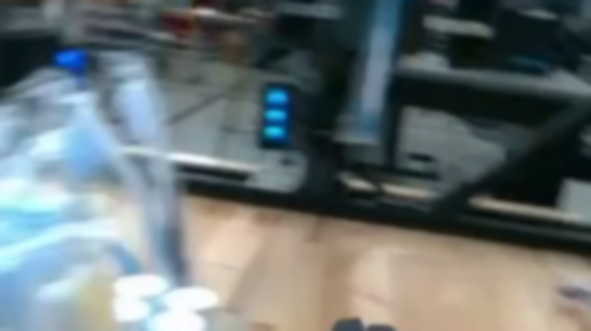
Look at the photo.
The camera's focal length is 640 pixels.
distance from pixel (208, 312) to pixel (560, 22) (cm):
115.8
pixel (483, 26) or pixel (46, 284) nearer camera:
pixel (46, 284)
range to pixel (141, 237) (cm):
34.6
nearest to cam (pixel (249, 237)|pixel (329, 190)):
pixel (249, 237)
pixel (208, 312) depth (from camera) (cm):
29.4
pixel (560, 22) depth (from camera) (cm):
125.3
